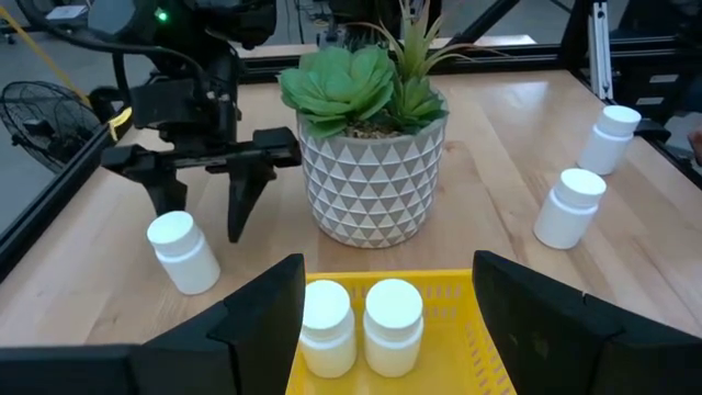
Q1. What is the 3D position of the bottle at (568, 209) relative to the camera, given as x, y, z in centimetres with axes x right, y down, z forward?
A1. (18.7, 0.5, 30.7)

